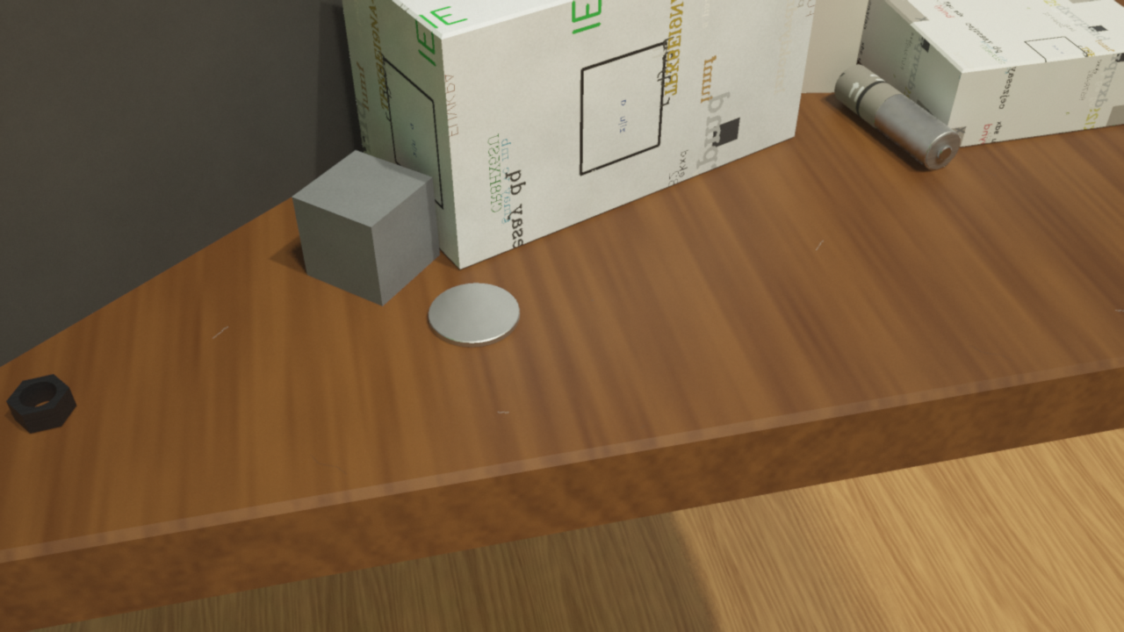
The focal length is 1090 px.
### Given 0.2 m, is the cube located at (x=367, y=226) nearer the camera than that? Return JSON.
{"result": false}

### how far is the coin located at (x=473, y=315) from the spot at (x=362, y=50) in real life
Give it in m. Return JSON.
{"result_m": 0.087}

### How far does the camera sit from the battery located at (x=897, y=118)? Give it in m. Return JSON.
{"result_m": 0.361}

